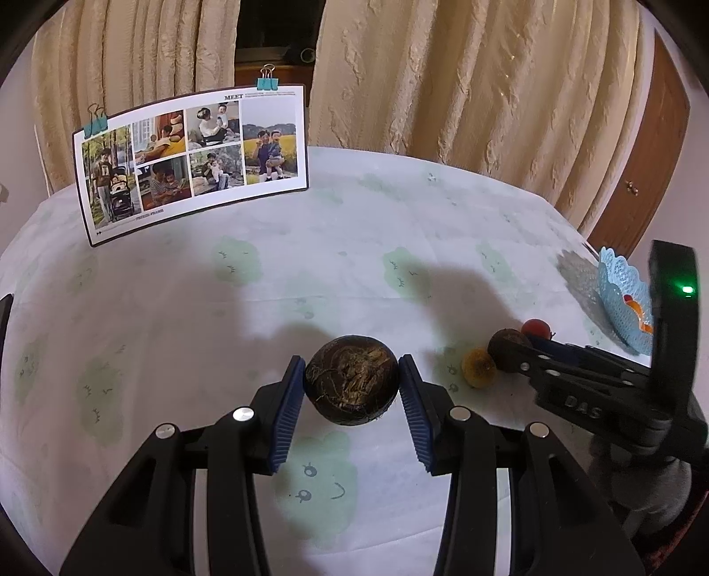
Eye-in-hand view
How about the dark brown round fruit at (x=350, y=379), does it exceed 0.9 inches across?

yep

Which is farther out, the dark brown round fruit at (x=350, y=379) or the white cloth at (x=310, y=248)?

the white cloth

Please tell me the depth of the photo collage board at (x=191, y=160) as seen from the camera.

24.0 centimeters

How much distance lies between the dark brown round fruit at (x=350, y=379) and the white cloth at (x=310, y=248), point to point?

17.3 centimeters

